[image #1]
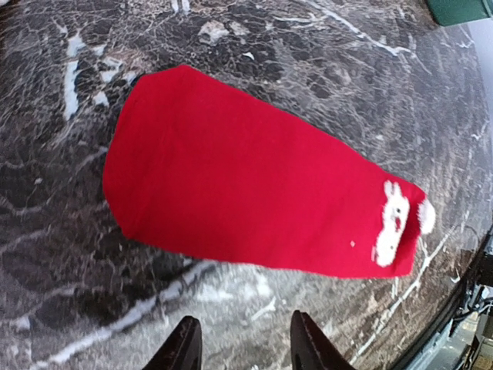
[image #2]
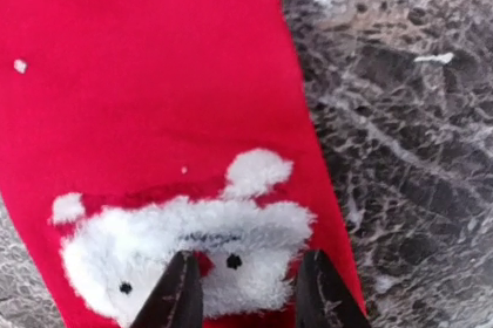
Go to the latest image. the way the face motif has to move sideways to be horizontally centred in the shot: right.
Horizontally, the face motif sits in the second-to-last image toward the right.
